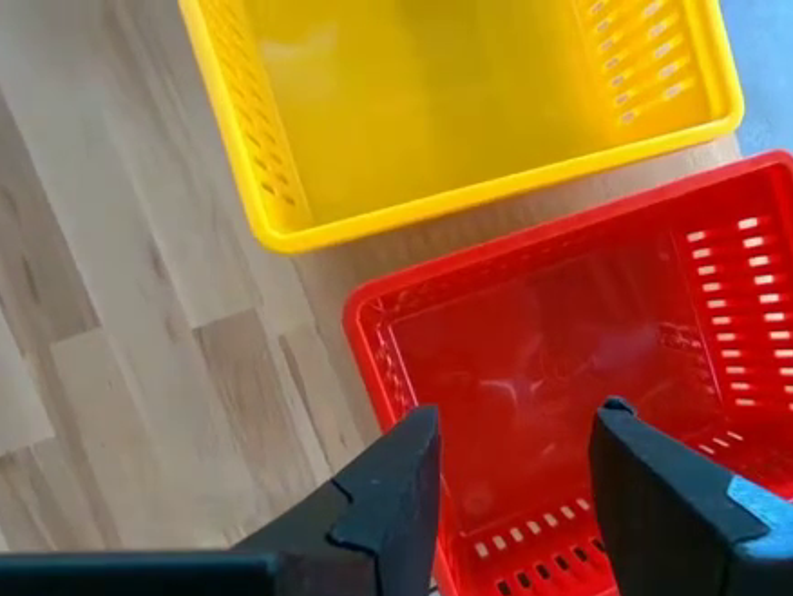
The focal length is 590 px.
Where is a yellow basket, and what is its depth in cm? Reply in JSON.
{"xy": [558, 75], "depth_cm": 24.0}
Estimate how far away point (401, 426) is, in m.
0.093
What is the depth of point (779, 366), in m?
0.217
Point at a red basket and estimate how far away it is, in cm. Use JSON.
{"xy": [656, 301], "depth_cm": 25.3}
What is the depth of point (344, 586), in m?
0.047
